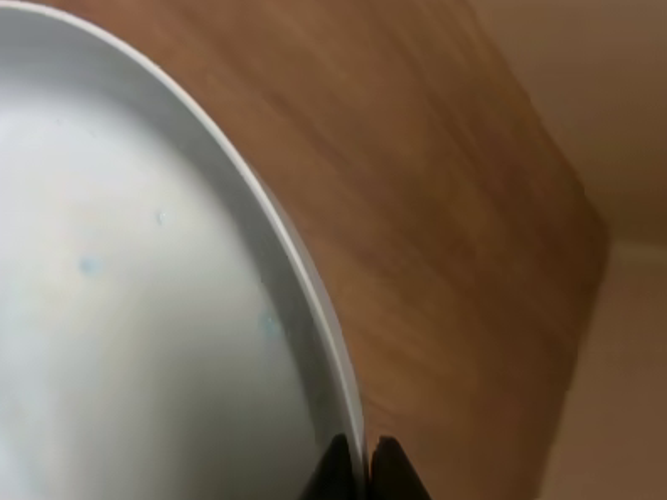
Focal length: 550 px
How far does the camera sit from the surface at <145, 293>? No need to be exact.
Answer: 0.12m
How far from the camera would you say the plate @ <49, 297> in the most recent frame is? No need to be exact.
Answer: 0.13m
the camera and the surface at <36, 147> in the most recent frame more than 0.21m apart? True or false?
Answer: false
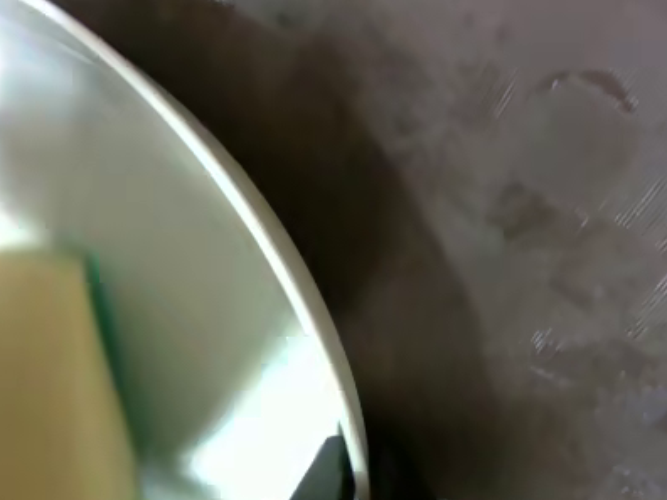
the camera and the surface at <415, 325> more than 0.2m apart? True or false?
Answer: false
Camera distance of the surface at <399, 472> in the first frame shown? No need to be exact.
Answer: 0.08m
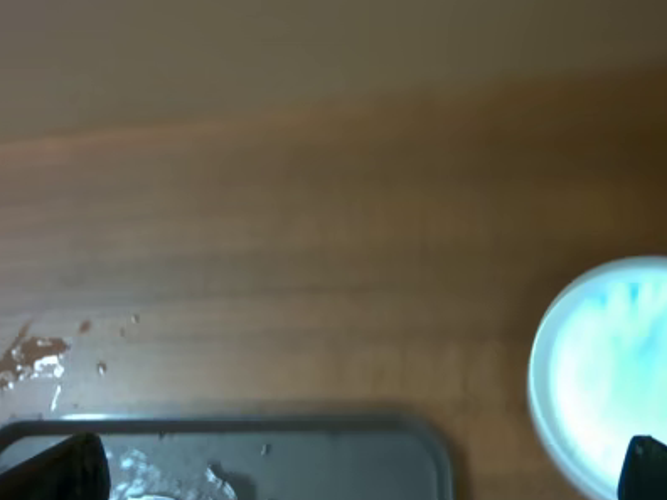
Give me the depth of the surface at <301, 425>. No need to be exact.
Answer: 0.44m
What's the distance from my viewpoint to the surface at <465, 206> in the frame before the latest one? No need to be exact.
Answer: 0.08m
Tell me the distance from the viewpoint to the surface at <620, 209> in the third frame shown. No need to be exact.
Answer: 0.48m
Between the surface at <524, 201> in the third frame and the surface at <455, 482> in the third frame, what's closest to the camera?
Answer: the surface at <455, 482> in the third frame
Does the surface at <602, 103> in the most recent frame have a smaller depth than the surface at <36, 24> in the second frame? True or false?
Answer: false
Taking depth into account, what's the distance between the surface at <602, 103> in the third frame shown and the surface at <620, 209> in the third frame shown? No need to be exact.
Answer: 0.13m
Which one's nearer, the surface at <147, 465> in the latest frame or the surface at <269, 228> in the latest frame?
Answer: the surface at <147, 465> in the latest frame
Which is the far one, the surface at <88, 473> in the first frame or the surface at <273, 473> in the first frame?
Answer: the surface at <88, 473> in the first frame
